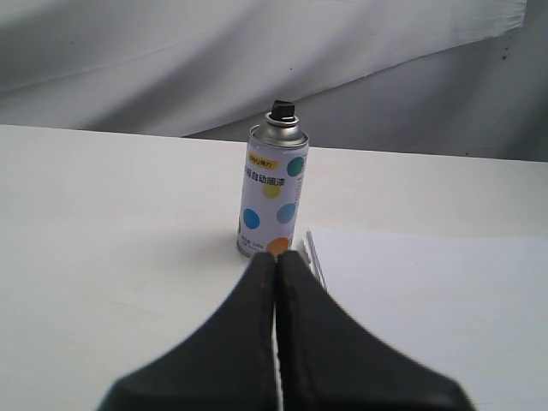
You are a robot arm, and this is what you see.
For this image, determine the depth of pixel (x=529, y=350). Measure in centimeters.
About 36 cm.
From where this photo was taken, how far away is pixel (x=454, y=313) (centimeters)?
About 39 cm.
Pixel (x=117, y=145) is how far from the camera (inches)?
About 25 in.
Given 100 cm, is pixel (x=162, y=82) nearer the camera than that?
Yes.
